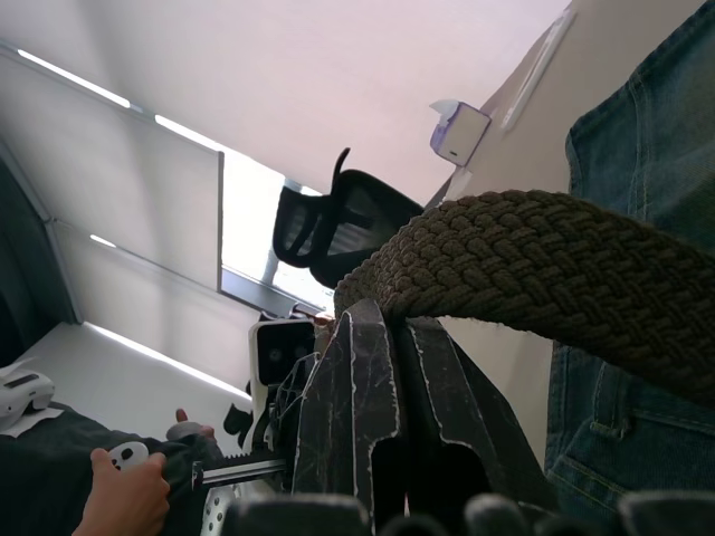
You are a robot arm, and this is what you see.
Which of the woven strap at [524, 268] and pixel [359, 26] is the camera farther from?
Pixel [359, 26]

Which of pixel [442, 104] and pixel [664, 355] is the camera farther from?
Pixel [442, 104]

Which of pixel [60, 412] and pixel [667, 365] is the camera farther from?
Pixel [60, 412]

